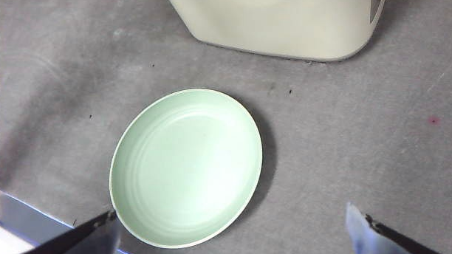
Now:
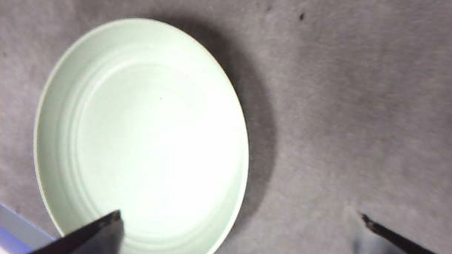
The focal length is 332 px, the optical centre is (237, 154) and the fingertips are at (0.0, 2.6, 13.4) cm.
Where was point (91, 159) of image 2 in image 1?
[148, 176]
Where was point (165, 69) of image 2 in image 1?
[209, 119]
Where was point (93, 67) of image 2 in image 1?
[160, 119]
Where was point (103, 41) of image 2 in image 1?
[171, 102]
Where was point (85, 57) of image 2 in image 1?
[156, 112]
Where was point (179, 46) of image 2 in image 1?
[221, 104]
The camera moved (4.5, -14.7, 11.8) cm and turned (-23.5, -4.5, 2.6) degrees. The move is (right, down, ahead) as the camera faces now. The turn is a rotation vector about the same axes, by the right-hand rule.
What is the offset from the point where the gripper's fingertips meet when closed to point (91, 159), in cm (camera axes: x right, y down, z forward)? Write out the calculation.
Match in image 1: (148, 176)
Lens distortion: small
With the camera's turn undone = (148, 176) rotated by (23.5, 4.5, -2.6) degrees = (169, 40)
Shift in y = 40 − 159 = -119 px
Pixels from centre = 40 − 154 = -114 px
Depth = (focal length × move down − pixels from centre × move ahead) / shift = (332 × (-14.7) − (-114) × 11.8) / (-119) = (-4880.4 − (-1345.2)) / (-119) = -3535.2 / (-119) = 29.7 cm
Right of the camera ≈ -12.9 cm
Down from the camera ≈ 0.5 cm
Offset = (right, down, depth) − fingertips = (-12.9, 0.5, 29.7) − (0.0, 2.6, 13.4) = (-12.9, -2.1, 16.3) cm
Between the fingers? no
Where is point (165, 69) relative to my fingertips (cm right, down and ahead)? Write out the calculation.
Match in image 1: (209, 119)
Lens distortion: small
With the camera's turn undone = (209, 119) rotated by (23.5, 4.5, -2.6) degrees = (228, -33)
Shift in y = -33 − 69 = -102 px
Pixels from centre = -33 − 154 = -187 px
Depth = (focal length × move down − pixels from centre × move ahead) / shift = (332 × (-14.7) − (-187) × 11.8) / (-102) = (-4880.4 − (-2206.6)) / (-102) = -2673.8 / (-102) = 26.2 cm
Right of the camera = (x − centre x) × depth / focal length = (165 − 237) × 26.2 / 332 = -5.7 cm
Down from the camera = (y − centre y) × depth / focal length = (69 − 154) × 26.2 / 332 = -6.7 cm
Offset = (right, down, depth) − fingertips = (-5.7, -6.7, 26.2) − (0.0, 2.6, 13.4) = (-5.7, -9.3, 12.8) cm
Between the fingers? no
